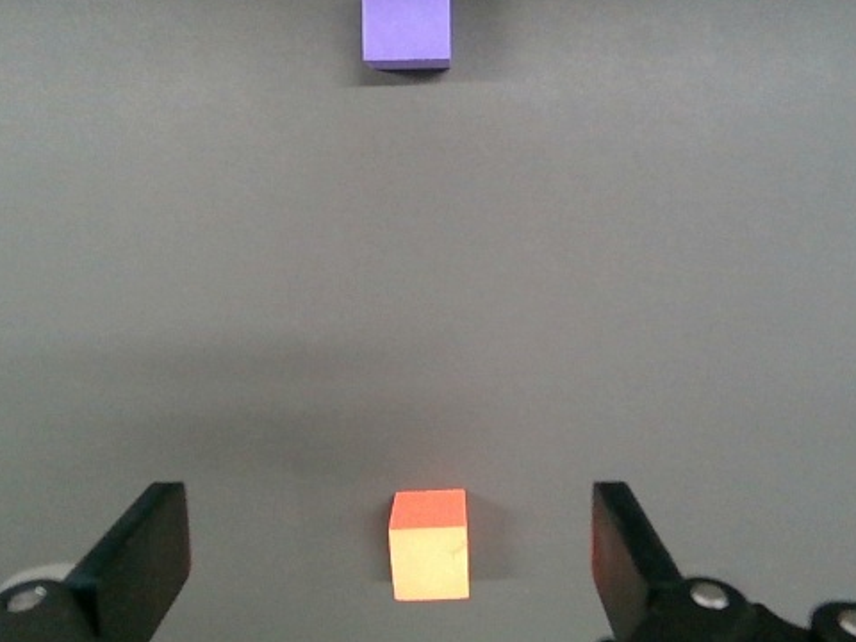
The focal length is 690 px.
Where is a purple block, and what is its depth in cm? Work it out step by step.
Location: (407, 36)
Edge pixels: (362, 19), (450, 19)
Size in the image = 450 - 362 = 88 px
Real size ≈ 6.1 cm
Distance = focal length · real size / size in the image = 690 · 6.1 / 88 = 47.8 cm
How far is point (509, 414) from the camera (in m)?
0.583
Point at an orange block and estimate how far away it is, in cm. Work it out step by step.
Location: (427, 519)
Edge pixels: (389, 547), (467, 543)
Size in the image = √((467 - 389)² + (547 - 543)²) = 78 px
Real size ≈ 6.2 cm
Distance = focal length · real size / size in the image = 690 · 6.2 / 78 = 54.8 cm
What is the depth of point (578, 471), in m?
0.588
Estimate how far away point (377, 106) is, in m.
0.545
